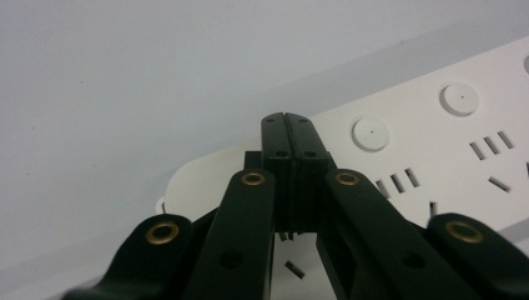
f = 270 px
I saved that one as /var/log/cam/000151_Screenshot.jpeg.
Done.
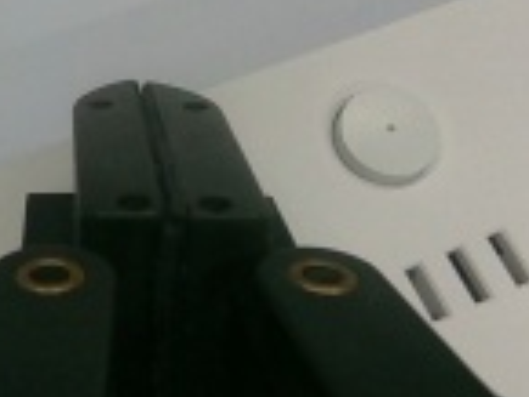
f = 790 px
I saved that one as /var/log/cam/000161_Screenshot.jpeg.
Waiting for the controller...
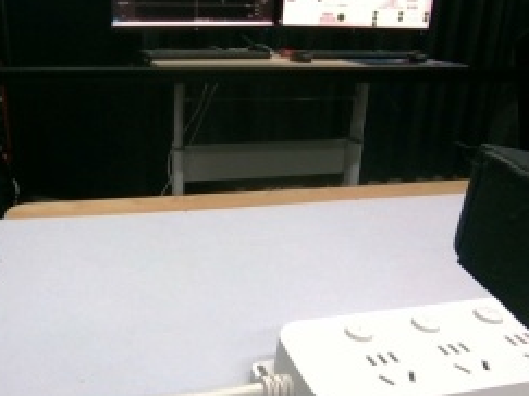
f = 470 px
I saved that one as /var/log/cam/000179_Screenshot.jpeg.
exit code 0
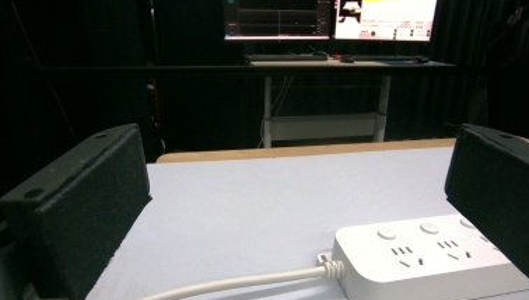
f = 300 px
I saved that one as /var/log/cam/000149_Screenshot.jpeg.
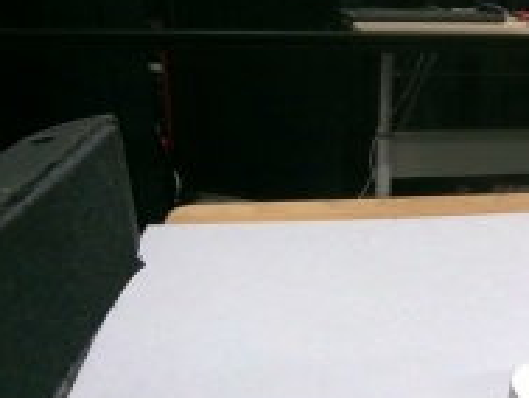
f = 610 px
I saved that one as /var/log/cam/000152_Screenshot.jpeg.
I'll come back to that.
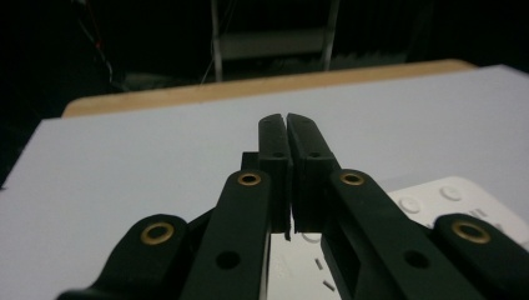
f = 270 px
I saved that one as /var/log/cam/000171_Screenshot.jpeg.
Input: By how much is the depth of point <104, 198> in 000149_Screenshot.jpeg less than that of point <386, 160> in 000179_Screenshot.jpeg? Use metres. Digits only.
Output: 2.764
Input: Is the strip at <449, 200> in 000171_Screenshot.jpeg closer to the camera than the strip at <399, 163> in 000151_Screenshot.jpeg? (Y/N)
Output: N.
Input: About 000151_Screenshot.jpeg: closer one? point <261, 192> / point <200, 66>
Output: point <261, 192>
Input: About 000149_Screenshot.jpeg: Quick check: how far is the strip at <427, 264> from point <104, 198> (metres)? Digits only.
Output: 0.232
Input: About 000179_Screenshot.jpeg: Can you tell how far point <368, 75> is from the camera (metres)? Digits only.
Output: 1.368
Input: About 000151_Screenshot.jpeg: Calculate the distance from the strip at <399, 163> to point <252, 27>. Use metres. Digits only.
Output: 0.127
